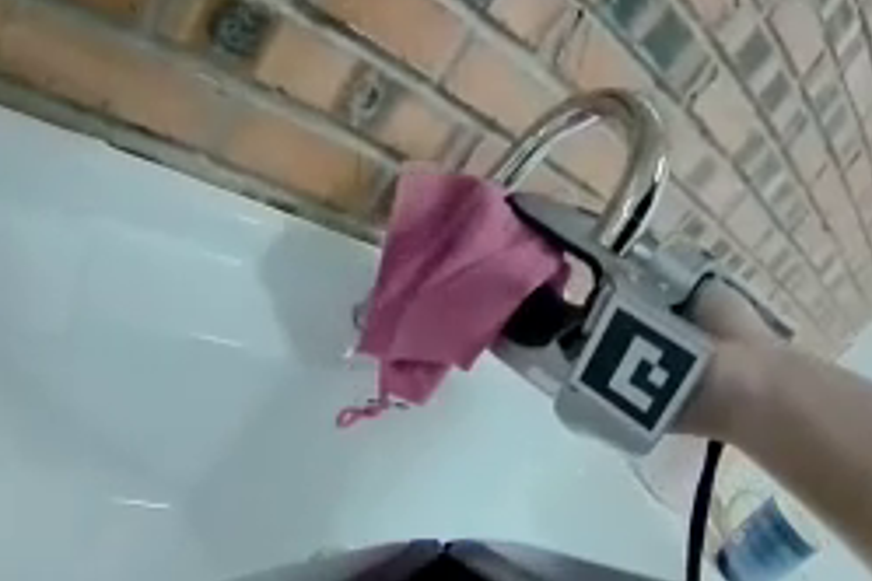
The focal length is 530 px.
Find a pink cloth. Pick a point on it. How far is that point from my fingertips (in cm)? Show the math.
Where the fingertips would meet: at (455, 510), depth ≈ 11.0 cm
Pink cloth: at (460, 260), depth ≈ 31.2 cm
Ahead = object depth - fingertip depth = 31.2 - 11.0 = 20.2 cm
Right of the fingertips ≈ 1.7 cm
Down from the fingertips ≈ -5.8 cm
Straight-line distance = √(ahead² + right² + down²) = √(20.2² + 1.7² + (-5.8)²) = 21.1 cm
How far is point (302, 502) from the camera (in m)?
0.378
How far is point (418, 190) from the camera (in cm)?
34.1
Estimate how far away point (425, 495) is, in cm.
44.0
